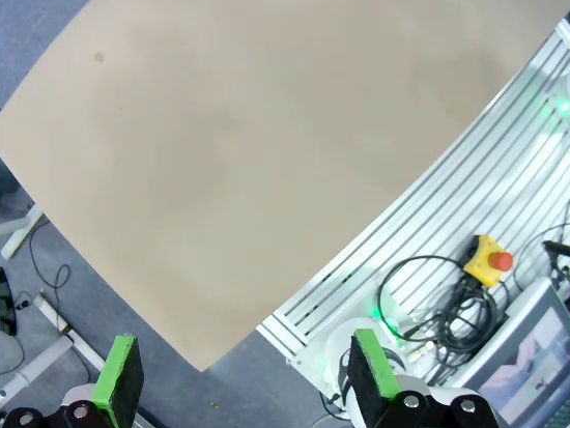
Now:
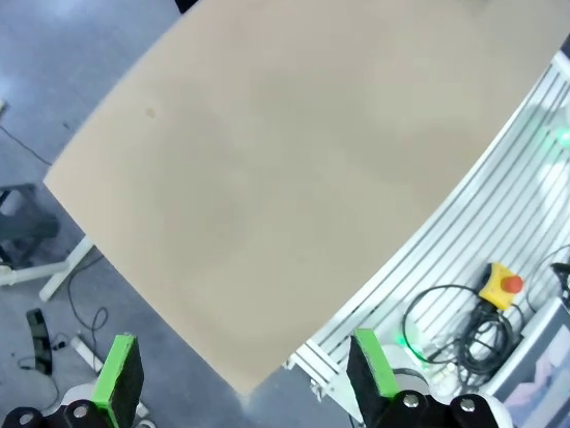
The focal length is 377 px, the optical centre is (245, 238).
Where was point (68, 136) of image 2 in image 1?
hidden
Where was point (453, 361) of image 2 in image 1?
[432, 339]
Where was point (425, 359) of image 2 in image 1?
[401, 335]
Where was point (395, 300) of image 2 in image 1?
[370, 268]
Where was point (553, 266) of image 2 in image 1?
[544, 244]
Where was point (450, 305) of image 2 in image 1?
[431, 277]
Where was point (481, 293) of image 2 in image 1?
[466, 268]
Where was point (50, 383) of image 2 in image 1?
[15, 344]
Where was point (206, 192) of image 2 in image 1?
[160, 145]
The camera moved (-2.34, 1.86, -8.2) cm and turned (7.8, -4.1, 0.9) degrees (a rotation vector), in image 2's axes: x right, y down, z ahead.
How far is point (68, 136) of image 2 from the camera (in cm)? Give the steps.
In image 1: hidden, so can't triangulate
Depth ≈ 165.4 cm
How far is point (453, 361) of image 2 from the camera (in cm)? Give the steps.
In image 1: (432, 339)
Lens distortion: too large to triangulate
Depth ≈ 67.3 cm
